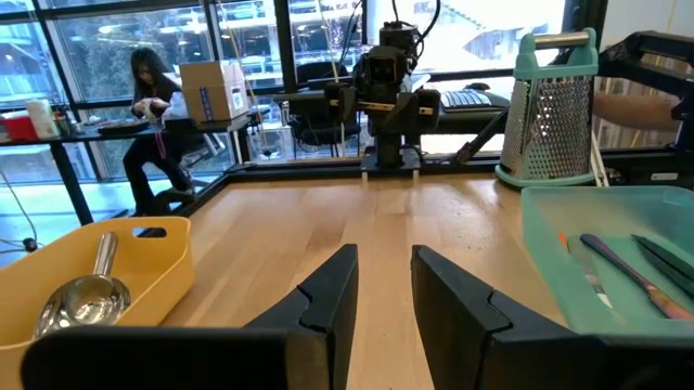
When you look at this picture and think about how far things are from the camera, which would you say is nearer, point x=133, y=170 or point x=528, y=115?
Point x=528, y=115.

From this vantage point, how far off is point x=568, y=99? A rough figure will do.
58cm.

Distance, point x=568, y=99 to point x=558, y=157? A rough figure will do.
10cm.

How far does the camera sit from point x=84, y=99? A rough figure will do.
352cm.

Between point x=558, y=157 and point x=124, y=330, which is further from where the shot was taken?
Point x=558, y=157.

Estimate the distance between the camera and point x=110, y=215. A rough figure will do.
293cm.

What distance is there between point x=528, y=115 and point x=84, y=99? A rough figure will do.
429cm.

